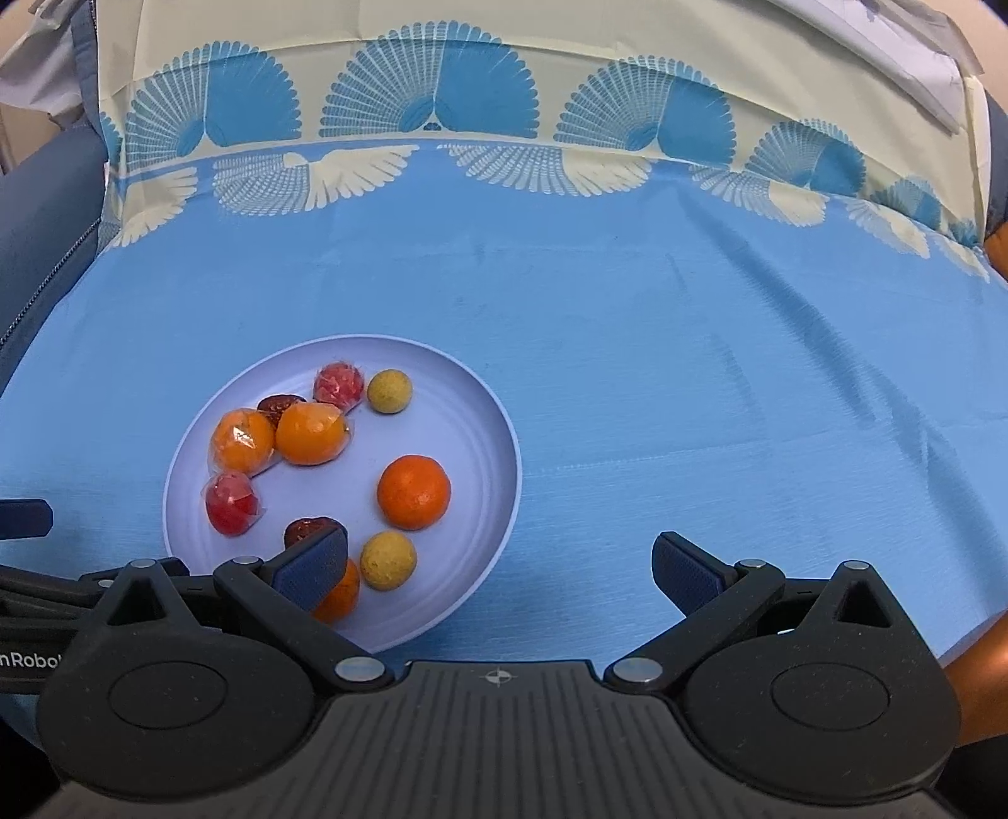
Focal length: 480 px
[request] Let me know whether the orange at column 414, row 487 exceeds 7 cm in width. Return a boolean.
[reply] False
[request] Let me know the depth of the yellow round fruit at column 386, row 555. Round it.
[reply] 21 cm.
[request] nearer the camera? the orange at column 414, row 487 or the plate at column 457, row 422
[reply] The orange.
